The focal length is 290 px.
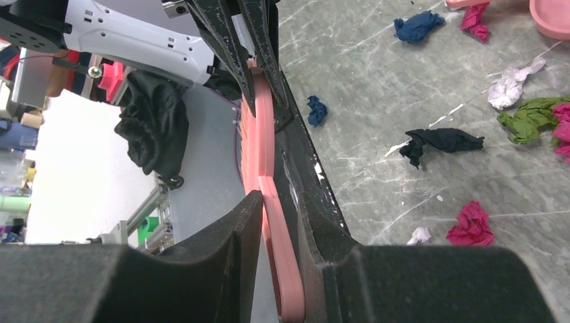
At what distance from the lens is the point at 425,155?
36.8 cm

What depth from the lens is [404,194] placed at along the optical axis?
37.9cm

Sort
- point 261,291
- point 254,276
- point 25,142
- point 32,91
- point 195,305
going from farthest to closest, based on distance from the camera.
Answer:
point 25,142 → point 32,91 → point 261,291 → point 254,276 → point 195,305

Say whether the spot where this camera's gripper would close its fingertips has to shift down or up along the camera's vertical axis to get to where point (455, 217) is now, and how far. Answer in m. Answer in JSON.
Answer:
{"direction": "down", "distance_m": 0.047}

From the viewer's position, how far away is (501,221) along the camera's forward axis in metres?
0.304

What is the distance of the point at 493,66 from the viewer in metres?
0.332

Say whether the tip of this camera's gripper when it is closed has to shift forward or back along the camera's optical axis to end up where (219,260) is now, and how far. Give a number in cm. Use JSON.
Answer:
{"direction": "back", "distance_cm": 8.0}

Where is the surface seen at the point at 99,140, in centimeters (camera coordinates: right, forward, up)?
(-115.1, 174.2, 11.5)

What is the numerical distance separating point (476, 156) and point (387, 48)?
202 mm

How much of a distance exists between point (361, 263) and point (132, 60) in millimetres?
479

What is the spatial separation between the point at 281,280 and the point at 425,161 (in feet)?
1.044

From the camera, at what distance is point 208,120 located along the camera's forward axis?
2.443ft

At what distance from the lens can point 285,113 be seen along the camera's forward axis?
21.54 inches

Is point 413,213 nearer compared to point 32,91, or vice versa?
point 413,213

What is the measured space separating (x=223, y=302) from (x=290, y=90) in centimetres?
51.9

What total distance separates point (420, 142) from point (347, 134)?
0.129 metres

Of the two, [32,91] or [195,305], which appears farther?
[32,91]

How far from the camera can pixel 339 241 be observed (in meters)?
0.083

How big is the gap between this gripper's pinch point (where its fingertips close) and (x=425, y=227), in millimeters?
275

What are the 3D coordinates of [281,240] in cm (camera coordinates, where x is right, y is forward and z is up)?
(-0.3, 12.0, -3.3)

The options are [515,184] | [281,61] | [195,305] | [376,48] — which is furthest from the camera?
[281,61]

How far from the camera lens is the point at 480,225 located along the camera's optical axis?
305 millimetres

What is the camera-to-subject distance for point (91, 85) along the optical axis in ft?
4.634

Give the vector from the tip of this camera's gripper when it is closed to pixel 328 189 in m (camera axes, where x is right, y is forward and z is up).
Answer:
(0.066, 0.313, -0.028)

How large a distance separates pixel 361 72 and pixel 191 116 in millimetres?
525

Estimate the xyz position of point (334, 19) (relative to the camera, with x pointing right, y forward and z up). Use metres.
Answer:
(0.078, 0.512, 0.247)

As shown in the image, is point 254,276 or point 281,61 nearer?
point 254,276
